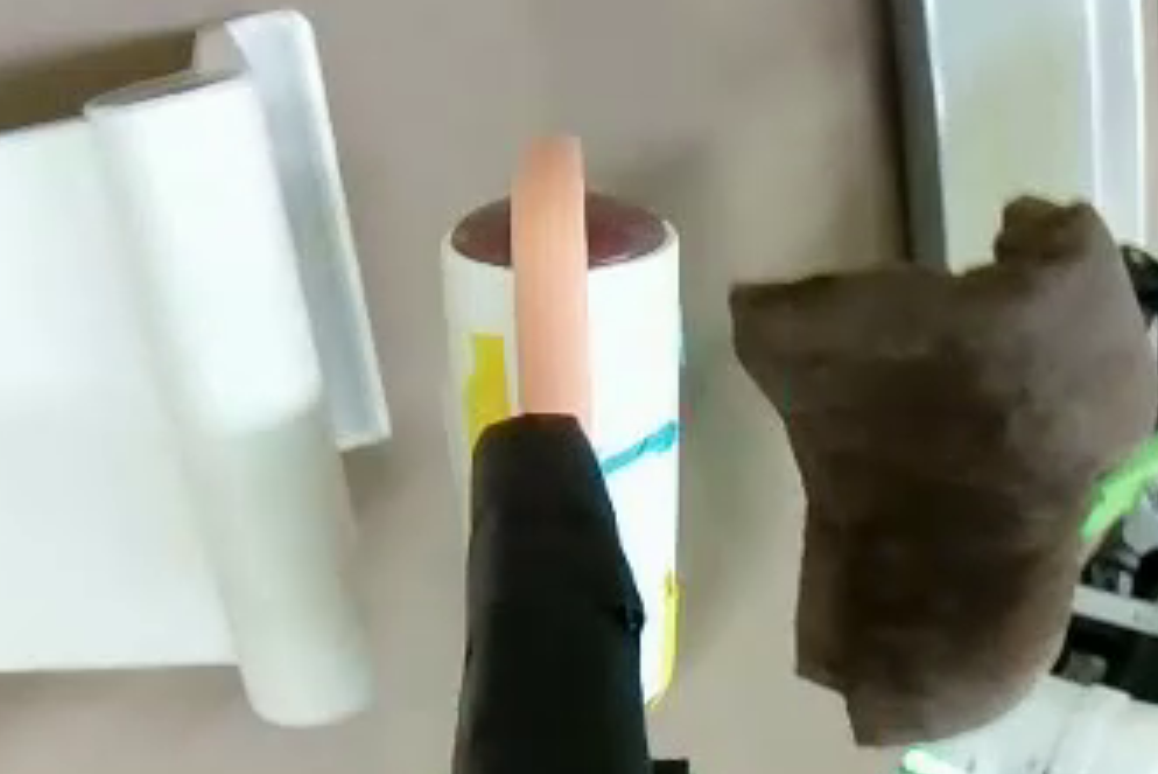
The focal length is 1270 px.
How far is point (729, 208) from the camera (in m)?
0.425
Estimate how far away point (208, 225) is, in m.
0.179
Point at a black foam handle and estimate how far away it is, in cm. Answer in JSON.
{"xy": [554, 737], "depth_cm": 12.1}
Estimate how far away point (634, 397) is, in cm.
22.7
